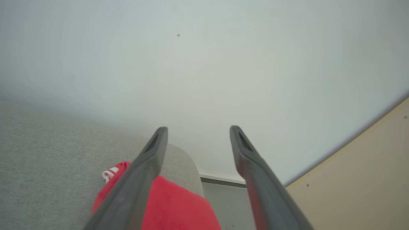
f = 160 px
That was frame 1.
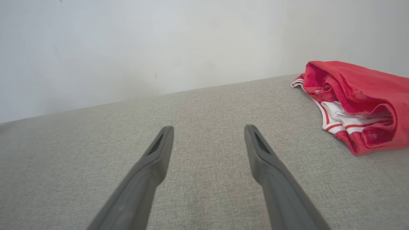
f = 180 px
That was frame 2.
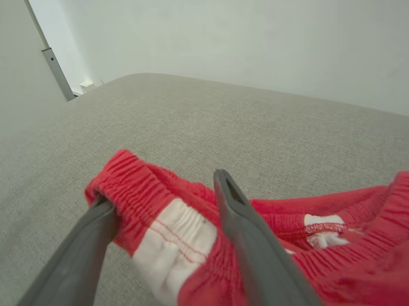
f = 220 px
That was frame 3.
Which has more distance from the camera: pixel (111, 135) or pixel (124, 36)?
pixel (124, 36)
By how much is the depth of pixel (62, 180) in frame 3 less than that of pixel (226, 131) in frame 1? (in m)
0.293 meters
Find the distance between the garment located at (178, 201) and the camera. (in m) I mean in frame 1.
0.231 meters
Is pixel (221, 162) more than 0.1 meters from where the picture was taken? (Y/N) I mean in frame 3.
Y
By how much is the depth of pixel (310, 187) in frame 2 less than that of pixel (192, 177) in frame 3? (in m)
0.063 meters
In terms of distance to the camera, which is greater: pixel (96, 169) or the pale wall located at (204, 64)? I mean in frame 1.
the pale wall located at (204, 64)
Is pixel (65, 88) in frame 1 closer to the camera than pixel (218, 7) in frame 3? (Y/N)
Y
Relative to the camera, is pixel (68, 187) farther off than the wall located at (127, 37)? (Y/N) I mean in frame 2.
N
